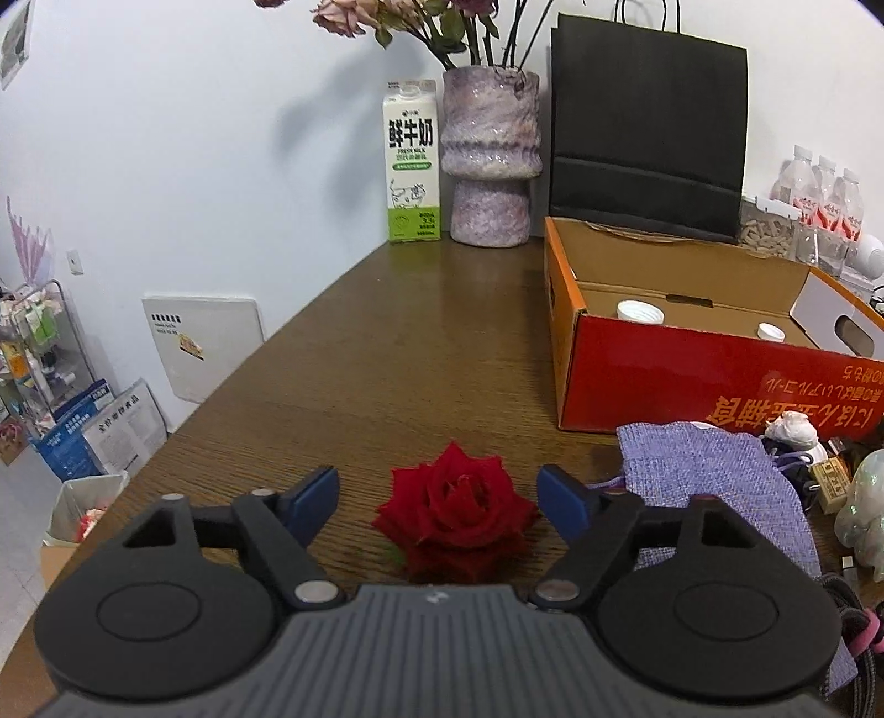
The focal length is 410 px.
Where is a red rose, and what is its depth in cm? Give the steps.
Pixel: (456, 515)
Edge pixels: (403, 552), (508, 475)
Size in the image = sqrt((508 - 403)^2 + (552 - 475)^2) = 130 px
Actual size: about 5.0 cm
Depth = focal length * actual size / size in the image = 410 * 5.0 / 130 = 15.8 cm
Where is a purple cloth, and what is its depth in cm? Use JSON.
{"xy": [673, 462], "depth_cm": 15.5}
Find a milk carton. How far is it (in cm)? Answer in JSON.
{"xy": [409, 103], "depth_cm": 46.3}
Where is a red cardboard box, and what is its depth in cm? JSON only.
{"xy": [704, 365], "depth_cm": 17.8}
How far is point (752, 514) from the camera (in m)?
0.125
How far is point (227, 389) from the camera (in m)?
0.268
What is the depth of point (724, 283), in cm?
36.0
